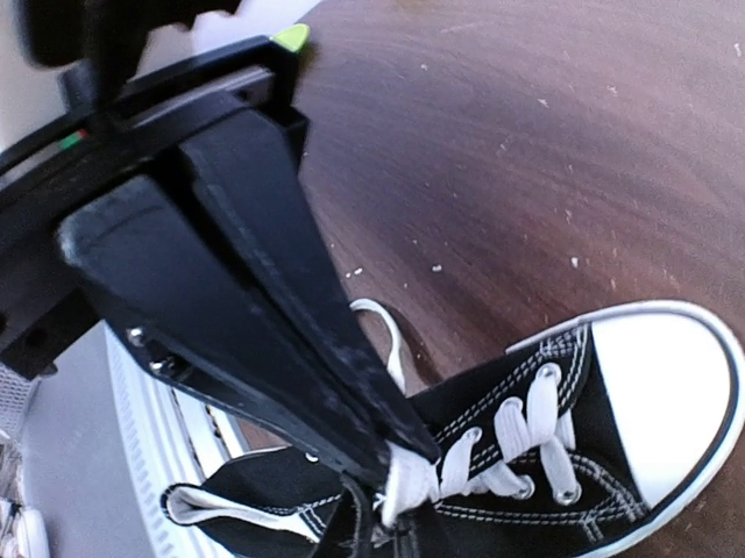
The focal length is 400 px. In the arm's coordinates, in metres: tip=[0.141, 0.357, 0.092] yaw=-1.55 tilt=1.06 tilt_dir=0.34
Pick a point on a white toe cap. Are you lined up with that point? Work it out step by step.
White toe cap: pixel (664, 360)
Where the gripper would land if it went straight down: (452, 488)
Gap right in the picture: about 0.082 m
Gap up in the picture: about 0.027 m
Picture right, in the arm's axes = (cos(yaw), sin(yaw)) = (cos(-1.55), sin(-1.55)) = (0.021, -1.000)
Picture up, in the arm's axes = (-sin(yaw), cos(yaw)) = (1.000, 0.021)
Move = gap right * picture right + gap up * picture up = 0.082 * (0.021, -1.000) + 0.027 * (1.000, 0.021) = (0.029, -0.081) m
Goal = tip + move = (0.141, 0.357) + (0.029, -0.081) = (0.170, 0.276) m
Distance to move = sqrt(0.029^2 + (-0.081)^2) = 0.086 m
Lined up (within 0.02 m)? 0.086 >= 0.02, so no
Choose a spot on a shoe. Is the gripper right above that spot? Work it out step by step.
Shoe: pixel (577, 441)
Where the gripper would land if it went straight down: (452, 488)
Gap right in the picture: about 0.047 m
Gap up in the picture: about 0.009 m
Picture right, in the arm's axes = (cos(yaw), sin(yaw)) = (cos(-1.55), sin(-1.55)) = (0.021, -1.000)
Picture up, in the arm's axes = (-sin(yaw), cos(yaw)) = (1.000, 0.021)
Move = gap right * picture right + gap up * picture up = 0.047 * (0.021, -1.000) + 0.009 * (1.000, 0.021) = (0.010, -0.047) m
Goal = tip + move = (0.141, 0.357) + (0.010, -0.047) = (0.151, 0.310) m
Distance to move = sqrt(0.010^2 + (-0.047)^2) = 0.048 m
Lined up (within 0.02 m)? 0.048 >= 0.02, so no
